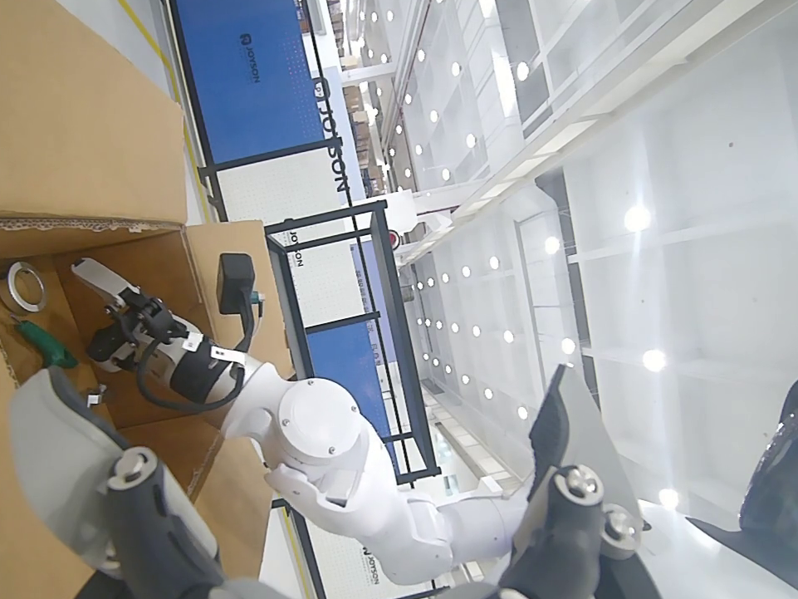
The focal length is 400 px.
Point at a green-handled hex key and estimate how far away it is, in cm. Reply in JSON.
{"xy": [46, 342], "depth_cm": 38.7}
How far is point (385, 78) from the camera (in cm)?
557.0
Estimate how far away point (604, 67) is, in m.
3.641
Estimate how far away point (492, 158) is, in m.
5.003
